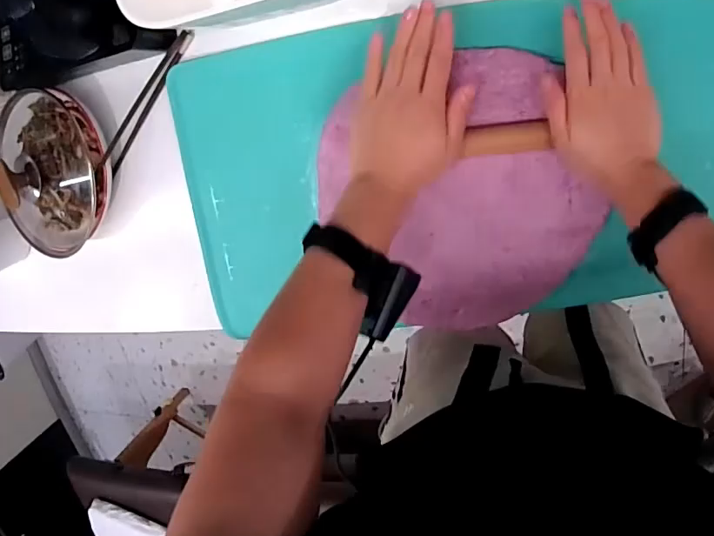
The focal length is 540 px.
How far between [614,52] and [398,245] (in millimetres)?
270

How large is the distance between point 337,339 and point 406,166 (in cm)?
15.4

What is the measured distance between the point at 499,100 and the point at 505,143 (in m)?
0.041

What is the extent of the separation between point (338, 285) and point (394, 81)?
0.585ft

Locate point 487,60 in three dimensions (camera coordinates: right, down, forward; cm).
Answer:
(11.5, -18.4, 44.1)

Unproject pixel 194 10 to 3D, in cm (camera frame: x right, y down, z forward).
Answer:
(-12.7, -18.7, 35.4)

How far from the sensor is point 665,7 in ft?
1.225

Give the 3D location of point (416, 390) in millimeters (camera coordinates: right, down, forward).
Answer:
(78, 166, 709)

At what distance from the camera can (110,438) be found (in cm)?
217.0

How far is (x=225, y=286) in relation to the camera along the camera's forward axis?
0.604m

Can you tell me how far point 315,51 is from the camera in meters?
0.489

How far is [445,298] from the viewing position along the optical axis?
0.523 m

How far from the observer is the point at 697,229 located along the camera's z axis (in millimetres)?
346

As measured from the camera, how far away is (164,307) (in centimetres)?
186.3

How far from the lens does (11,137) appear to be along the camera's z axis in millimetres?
597

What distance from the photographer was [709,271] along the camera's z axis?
1.083 feet
